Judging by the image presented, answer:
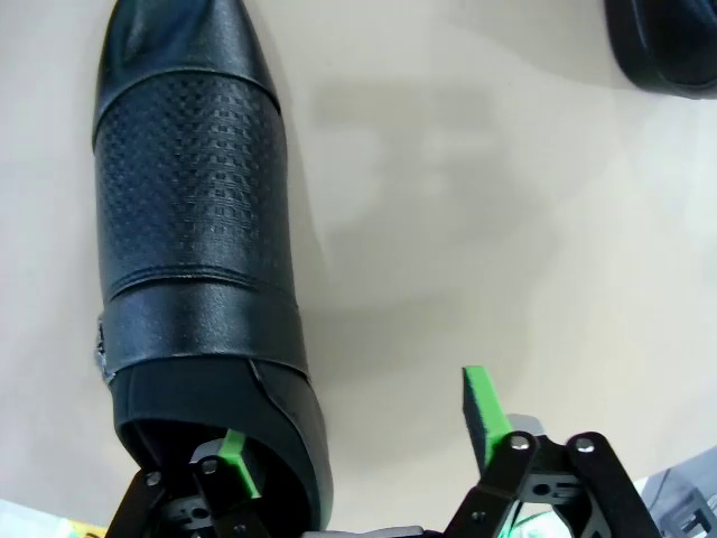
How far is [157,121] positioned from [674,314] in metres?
0.30

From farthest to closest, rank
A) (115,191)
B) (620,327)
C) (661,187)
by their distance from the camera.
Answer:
(620,327) → (661,187) → (115,191)

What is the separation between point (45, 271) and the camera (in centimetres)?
18.2

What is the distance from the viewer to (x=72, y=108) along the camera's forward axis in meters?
0.16

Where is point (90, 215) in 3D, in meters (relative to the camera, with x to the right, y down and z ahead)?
(-0.138, -0.031, 0.174)

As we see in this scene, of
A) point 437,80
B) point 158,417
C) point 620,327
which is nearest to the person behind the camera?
point 158,417

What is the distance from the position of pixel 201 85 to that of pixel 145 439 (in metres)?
0.11

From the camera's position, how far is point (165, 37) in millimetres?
118

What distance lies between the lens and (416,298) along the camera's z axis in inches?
7.83

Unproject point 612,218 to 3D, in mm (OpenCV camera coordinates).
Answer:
(137, -31, 192)

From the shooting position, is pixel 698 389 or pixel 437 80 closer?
pixel 437 80

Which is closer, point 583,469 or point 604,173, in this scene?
point 583,469

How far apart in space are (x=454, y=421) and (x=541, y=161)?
0.499 ft

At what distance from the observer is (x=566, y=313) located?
20.7 centimetres

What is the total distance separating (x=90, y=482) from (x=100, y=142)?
10.18 inches

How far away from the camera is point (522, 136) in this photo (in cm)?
17.6

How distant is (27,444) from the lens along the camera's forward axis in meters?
0.22

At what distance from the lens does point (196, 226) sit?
4.50 inches

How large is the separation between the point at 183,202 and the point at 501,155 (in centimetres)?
14.1

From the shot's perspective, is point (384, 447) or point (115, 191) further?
point (384, 447)

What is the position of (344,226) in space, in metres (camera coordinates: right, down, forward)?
(-0.008, -0.022, 0.186)

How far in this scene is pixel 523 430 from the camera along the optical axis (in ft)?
0.34

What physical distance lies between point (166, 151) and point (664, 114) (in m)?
0.25
